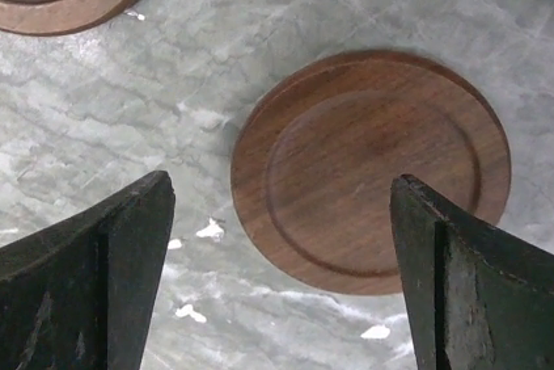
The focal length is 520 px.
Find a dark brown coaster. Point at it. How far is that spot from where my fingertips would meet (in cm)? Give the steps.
Where the fingertips would meet: pixel (289, 178), depth ≈ 14.9 cm
Dark brown coaster: pixel (352, 122), depth ≈ 15.7 cm
Forward = object depth − fingertip depth = 15.7 − 14.9 = 0.8 cm
Right of the fingertips ≈ 1.9 cm
Down from the fingertips ≈ -1.6 cm
Total distance = √(forward² + right² + down²) = √(0.8² + 1.9² + (-1.6)²) = 2.6 cm
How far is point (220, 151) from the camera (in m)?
0.17
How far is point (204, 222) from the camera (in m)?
0.18
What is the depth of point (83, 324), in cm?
8.9
